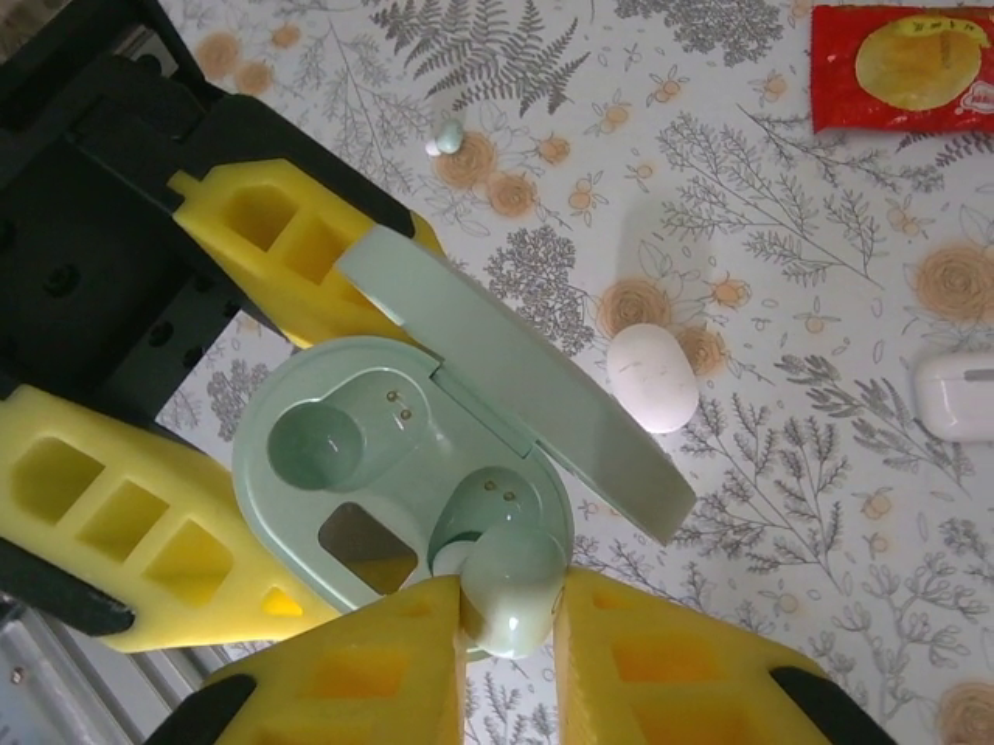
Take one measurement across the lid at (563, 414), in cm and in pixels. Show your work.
True span ≈ 5.2 cm
Edge pixels: (361, 241), (682, 517)
Span in the image = √((682 − 361)² + (517 − 241)²) = 423 px
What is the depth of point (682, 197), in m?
0.36
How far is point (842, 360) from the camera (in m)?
0.33
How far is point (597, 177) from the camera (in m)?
0.37
